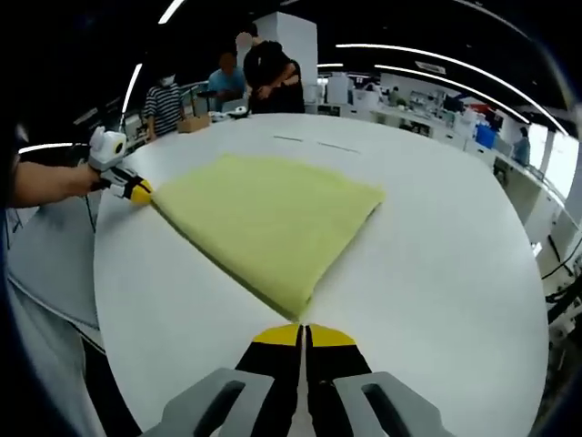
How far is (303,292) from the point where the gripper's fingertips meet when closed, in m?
0.018

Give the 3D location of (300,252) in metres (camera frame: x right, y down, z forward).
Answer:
(0.002, 0.017, 0.172)

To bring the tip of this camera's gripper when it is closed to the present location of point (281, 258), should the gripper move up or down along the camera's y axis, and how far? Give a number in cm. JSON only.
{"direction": "up", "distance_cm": 3.4}

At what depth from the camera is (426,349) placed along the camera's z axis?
0.101 m

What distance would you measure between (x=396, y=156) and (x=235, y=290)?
46.3 centimetres

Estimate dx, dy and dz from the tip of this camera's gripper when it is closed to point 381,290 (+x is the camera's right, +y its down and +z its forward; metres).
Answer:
(0.058, -0.007, 0.019)

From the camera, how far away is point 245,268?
165 mm

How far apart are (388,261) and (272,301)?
114 mm

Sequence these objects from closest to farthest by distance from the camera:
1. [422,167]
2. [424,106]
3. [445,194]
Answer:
[445,194] → [422,167] → [424,106]

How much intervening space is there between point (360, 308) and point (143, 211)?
36.4cm

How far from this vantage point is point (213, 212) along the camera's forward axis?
0.233 m

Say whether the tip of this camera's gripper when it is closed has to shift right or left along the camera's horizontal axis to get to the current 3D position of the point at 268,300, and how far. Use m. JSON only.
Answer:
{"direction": "left", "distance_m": 0.035}

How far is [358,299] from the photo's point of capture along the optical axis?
143 millimetres

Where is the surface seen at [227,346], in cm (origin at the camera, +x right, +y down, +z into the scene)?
(-5.1, 8.1, 11.4)

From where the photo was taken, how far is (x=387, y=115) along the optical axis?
1.813 m

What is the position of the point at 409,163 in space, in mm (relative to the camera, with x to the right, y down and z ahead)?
(261, -165, 378)

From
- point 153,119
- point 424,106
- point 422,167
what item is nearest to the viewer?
point 422,167

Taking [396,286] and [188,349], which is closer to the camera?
[188,349]

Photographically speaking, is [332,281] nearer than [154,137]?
Yes

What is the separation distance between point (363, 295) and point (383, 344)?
0.148 feet

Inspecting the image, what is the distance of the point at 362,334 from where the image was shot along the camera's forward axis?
12.0 cm

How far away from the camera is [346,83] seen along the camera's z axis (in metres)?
1.805

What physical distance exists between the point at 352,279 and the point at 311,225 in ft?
0.238

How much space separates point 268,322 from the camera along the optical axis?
130 millimetres

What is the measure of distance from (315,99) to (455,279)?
2.730 metres

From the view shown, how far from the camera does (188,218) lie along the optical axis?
0.749 feet
